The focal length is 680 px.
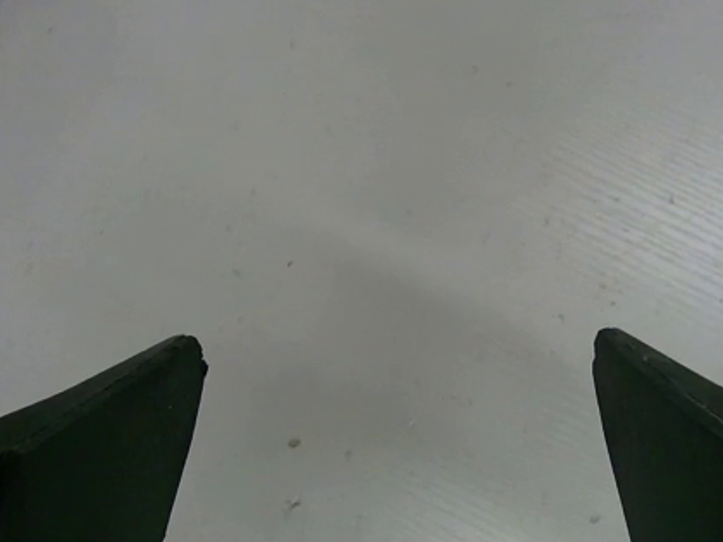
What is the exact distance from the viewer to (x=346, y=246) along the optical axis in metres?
0.294

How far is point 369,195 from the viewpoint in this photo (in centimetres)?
29.1

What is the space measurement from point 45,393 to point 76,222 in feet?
0.266

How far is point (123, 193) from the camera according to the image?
321 mm

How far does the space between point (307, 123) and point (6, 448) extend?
0.226 meters

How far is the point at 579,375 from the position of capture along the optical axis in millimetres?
269

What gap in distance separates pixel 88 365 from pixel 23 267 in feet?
0.188

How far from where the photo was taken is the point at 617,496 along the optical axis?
26.6cm

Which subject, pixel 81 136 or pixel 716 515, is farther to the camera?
pixel 81 136

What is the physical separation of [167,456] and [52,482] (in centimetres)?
4.1

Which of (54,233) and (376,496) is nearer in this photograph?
(376,496)

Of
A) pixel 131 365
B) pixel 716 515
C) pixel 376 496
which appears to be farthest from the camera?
pixel 376 496

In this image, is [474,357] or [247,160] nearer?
[474,357]

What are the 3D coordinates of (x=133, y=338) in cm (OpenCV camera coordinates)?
(-10.3, 3.0, 31.9)

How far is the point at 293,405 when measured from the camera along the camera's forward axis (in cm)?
30.0

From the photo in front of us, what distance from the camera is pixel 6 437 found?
9.4 cm

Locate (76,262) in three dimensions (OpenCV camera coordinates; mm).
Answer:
(-131, -4, 326)

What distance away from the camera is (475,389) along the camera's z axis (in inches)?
11.02

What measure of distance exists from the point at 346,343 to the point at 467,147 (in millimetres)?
97

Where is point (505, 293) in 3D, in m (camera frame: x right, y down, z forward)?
(0.059, 0.009, 0.277)

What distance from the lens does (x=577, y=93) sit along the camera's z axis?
0.883 feet

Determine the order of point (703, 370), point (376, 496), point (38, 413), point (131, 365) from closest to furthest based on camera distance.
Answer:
point (38, 413), point (131, 365), point (703, 370), point (376, 496)

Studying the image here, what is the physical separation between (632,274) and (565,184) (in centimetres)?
4.5
